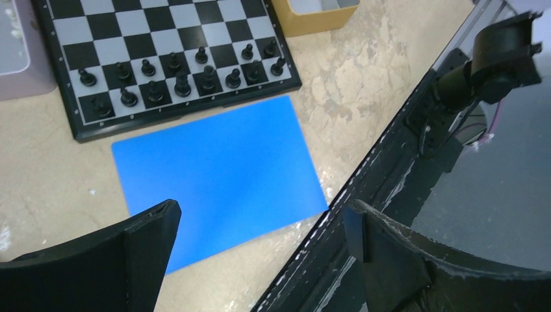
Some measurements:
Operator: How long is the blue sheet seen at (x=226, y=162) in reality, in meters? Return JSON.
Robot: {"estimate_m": 0.223}
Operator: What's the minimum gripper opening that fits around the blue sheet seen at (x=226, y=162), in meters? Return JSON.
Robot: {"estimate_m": 0.156}
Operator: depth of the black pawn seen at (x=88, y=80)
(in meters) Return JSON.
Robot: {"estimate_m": 0.304}
